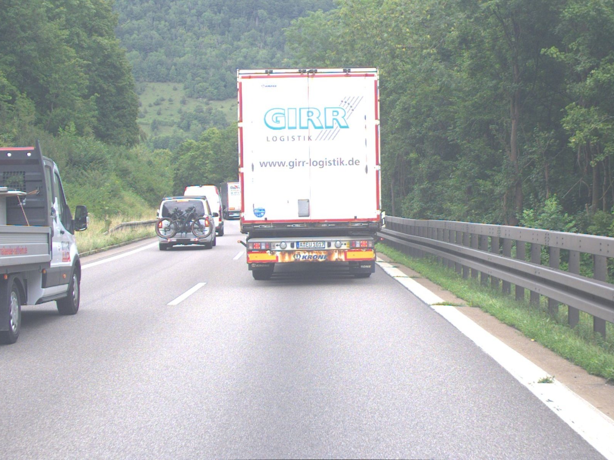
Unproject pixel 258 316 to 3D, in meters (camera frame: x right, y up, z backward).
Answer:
(-0.66, -1.18, -17.93)

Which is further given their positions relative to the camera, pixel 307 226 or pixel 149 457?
pixel 307 226

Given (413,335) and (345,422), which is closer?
(345,422)

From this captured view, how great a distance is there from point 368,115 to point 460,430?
14344 mm

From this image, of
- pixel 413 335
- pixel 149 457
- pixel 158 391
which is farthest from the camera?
pixel 413 335

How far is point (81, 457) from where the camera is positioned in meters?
8.07

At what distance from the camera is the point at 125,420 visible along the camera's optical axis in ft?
30.9

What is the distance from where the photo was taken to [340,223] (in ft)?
75.5

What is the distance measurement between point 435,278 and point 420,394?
1627 centimetres

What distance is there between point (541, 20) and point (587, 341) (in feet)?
78.4

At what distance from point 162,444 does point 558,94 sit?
36664 mm

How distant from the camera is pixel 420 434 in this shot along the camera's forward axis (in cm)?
879

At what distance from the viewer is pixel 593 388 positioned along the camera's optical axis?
11007mm

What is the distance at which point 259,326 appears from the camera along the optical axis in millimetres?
16601

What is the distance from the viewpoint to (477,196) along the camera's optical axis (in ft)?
161

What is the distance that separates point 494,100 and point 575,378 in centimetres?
3916

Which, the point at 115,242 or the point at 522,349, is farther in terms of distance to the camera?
the point at 115,242

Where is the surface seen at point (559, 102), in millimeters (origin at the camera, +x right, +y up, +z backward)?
(9102, 4558, -47219)

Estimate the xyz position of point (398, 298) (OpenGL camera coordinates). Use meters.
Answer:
(1.47, -1.08, -21.04)

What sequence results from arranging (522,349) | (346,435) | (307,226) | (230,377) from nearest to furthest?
(346,435) < (230,377) < (522,349) < (307,226)

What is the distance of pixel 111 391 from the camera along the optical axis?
10890 millimetres

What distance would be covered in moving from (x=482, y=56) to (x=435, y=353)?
3142 cm

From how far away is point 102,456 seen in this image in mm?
8101
